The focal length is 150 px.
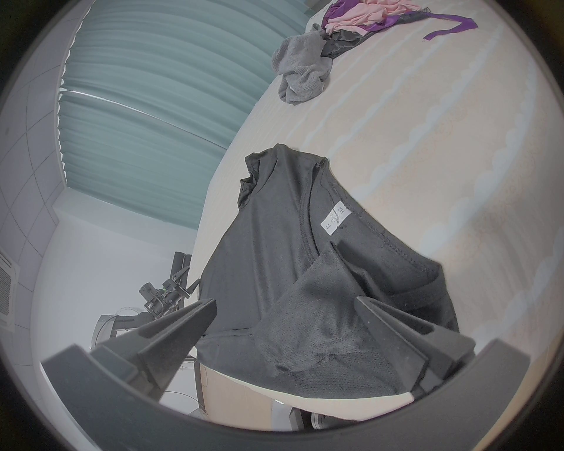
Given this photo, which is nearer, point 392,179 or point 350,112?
point 392,179

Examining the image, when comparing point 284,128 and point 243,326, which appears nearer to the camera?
point 243,326

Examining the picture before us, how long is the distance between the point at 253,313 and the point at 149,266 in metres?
2.596

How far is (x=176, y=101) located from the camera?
0.996 meters

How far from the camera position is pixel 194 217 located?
2313 millimetres

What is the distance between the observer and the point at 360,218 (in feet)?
0.425

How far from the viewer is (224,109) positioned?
1.177 meters

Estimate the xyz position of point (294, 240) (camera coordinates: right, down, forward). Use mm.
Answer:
(15, 18, 177)

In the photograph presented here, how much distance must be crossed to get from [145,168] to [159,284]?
1.640 m

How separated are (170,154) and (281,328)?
202.7 cm

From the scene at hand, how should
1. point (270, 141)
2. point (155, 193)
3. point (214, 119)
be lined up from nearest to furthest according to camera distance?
point (270, 141), point (214, 119), point (155, 193)

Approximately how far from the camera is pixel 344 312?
0.317 ft

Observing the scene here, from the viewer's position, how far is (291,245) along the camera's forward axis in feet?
0.589

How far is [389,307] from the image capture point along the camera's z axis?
6.6cm

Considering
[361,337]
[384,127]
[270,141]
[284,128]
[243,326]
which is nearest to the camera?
[361,337]

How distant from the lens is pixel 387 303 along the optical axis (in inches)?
3.37

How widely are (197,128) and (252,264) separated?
167.2 cm

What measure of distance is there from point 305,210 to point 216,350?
36.2 centimetres

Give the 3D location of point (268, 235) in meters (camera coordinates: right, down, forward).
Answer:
(-0.020, 0.015, 0.227)

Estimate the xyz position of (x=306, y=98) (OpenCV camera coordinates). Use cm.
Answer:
(5.4, -28.2, 27.6)

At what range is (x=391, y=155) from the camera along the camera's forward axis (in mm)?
119

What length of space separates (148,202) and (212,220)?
207.5 centimetres

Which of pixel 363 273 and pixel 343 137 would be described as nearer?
pixel 363 273
